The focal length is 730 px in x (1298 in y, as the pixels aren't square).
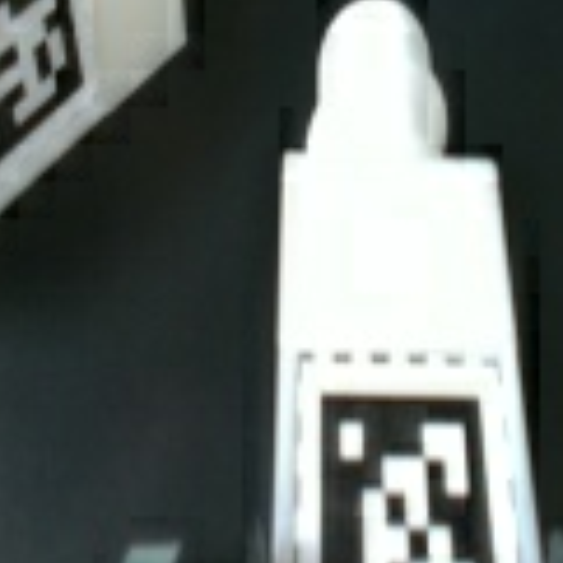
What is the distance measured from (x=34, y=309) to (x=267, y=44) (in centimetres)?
5.4

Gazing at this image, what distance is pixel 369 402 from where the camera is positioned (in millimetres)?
76

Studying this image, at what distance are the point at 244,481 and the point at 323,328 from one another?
0.041 m

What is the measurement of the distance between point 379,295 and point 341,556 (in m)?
0.018

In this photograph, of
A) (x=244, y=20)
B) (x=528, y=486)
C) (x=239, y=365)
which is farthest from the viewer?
(x=244, y=20)

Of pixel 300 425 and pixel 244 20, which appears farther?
pixel 244 20

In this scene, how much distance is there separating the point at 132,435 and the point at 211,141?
0.037 metres

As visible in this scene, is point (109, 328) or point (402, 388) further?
point (109, 328)

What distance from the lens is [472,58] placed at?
15.2 centimetres

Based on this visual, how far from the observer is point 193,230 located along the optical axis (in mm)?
134

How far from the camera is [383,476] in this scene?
0.244 ft

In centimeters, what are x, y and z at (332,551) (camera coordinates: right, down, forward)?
(0.5, 1.5, 7.1)

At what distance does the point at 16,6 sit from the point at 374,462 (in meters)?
0.078

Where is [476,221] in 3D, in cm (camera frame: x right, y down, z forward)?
(2.3, -0.4, 8.5)

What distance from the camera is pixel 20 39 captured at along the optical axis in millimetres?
124

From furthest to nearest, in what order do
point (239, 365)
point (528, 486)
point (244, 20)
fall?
point (244, 20) > point (239, 365) > point (528, 486)

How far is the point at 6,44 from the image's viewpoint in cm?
12.2

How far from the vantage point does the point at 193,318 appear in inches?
5.01

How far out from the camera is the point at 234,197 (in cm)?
13.7

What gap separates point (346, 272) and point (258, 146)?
61 mm

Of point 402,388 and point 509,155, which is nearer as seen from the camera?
point 402,388

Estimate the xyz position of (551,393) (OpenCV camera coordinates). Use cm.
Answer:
(4.6, 1.1, 12.4)

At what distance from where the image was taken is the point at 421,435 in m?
0.074
